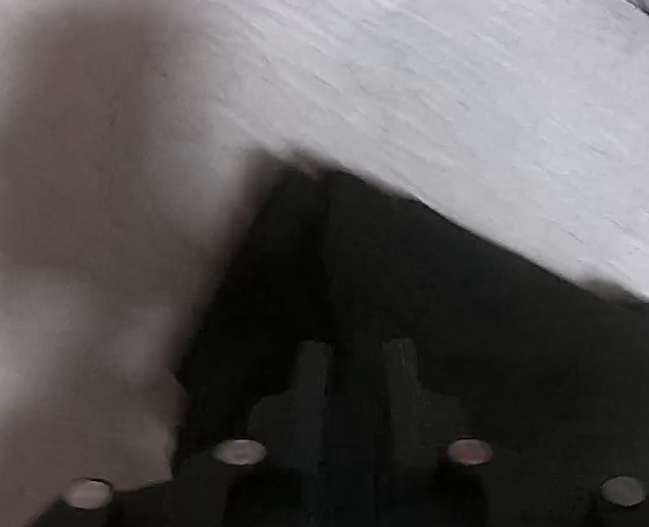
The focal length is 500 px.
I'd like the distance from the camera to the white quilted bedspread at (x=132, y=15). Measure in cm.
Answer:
Depth: 18.8 cm.
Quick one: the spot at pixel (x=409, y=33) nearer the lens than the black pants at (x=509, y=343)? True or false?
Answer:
false
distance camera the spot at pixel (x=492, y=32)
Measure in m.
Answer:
Somewhere near 0.253 m.
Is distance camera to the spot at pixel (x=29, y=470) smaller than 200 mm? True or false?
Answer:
true
